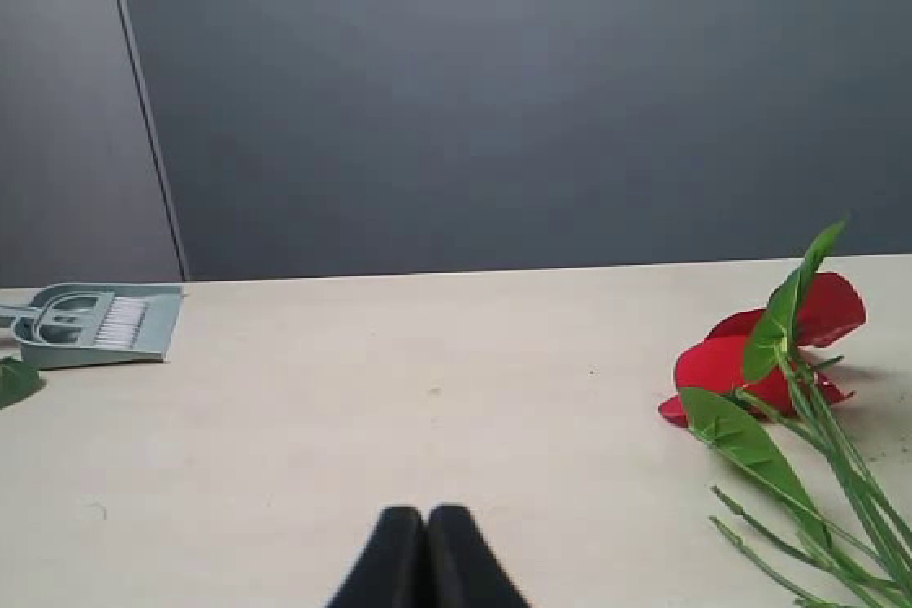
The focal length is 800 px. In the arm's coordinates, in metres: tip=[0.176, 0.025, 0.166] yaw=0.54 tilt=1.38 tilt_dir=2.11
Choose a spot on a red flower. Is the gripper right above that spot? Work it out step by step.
Red flower: pixel (831, 312)
Going straight down, the gripper lands: below the image
Gap right in the image ≈ 0.240 m
Gap up in the image ≈ 0.331 m
Image right, in the arm's axes = (cos(yaw), sin(yaw)) = (cos(0.54), sin(0.54)) = (0.858, 0.514)
Image up, in the arm's axes = (-sin(yaw), cos(yaw)) = (-0.514, 0.858)
Move = gap right × image right + gap up × image up = 0.240 × (0.858, 0.514) + 0.331 × (-0.514, 0.858) = (0.036, 0.407) m
Goal = tip + move = (0.176, 0.025) + (0.036, 0.407) = (0.212, 0.432) m
Length of the move = √(0.036² + 0.407²) = 0.409 m
Lined up (within 0.02 m)? 0.409 ≥ 0.02, so no
